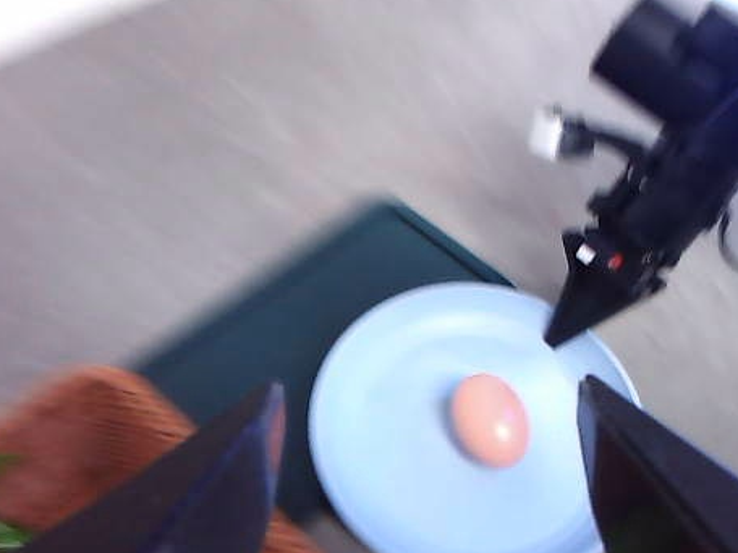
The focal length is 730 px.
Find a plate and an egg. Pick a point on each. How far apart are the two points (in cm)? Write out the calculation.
Plate: at (462, 524), depth: about 44.5 cm
Egg: at (487, 411), depth: about 46.9 cm
Difference across the image: about 6.4 cm
Depth difference = 46.9 - 44.5 = 2.4 cm
Distance = sqrt(difference across the image^2 + depth difference^2) = sqrt(6.4^2 + 2.4^2) = 6.8 cm
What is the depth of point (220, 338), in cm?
52.8
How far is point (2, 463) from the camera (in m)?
0.41
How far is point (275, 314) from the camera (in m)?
0.55
